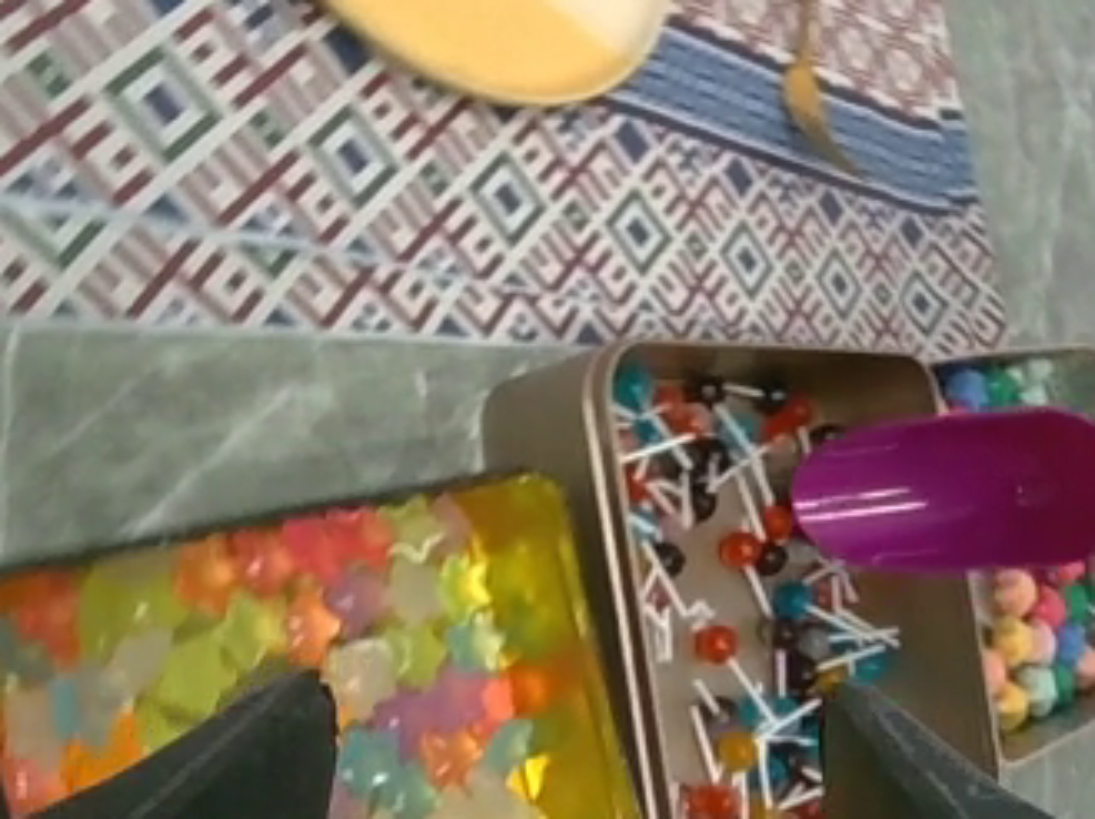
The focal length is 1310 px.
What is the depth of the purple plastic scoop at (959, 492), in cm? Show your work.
Actual span ≈ 5.4 cm
Opposite edges: (954, 418), (965, 571)
Apparent span = √((965 − 954)² + (571 − 418)²) = 153 px
Distance from the camera = focal length × actual span ÷ apparent span = 1310 × 5.4 ÷ 153 = 46.2 cm
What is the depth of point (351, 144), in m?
0.403
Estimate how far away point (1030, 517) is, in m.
0.455
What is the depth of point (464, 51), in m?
0.430
